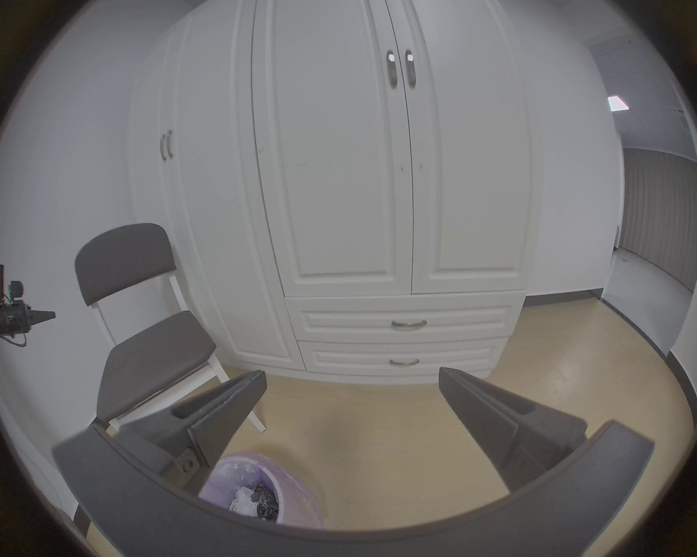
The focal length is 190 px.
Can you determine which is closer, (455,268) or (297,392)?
(455,268)

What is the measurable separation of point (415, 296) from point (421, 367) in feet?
1.05

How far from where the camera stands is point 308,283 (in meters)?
0.56

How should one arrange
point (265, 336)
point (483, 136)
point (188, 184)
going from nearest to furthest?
point (483, 136) → point (188, 184) → point (265, 336)

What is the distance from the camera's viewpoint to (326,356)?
68.7 cm

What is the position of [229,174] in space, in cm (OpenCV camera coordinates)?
(-35.0, -31.0, 45.4)

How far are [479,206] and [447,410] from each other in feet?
2.33

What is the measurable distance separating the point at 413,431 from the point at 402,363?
25.5 centimetres

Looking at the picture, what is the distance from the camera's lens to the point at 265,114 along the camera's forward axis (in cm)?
37.6

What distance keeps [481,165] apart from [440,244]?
234mm

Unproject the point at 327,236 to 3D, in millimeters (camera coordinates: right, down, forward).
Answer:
(-56, -115, 500)

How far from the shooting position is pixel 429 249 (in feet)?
1.56

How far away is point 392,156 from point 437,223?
0.657 ft

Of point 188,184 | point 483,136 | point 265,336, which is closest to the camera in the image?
point 483,136

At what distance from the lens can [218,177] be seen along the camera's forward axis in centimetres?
46.1

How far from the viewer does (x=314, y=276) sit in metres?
0.56

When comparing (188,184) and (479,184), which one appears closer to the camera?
(479,184)

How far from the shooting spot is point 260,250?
0.54 metres

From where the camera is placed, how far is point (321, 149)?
40.8 cm

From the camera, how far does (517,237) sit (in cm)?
41.6

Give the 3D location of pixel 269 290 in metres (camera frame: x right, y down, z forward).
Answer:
(-0.264, 0.037, 0.598)

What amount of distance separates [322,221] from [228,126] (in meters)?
0.41
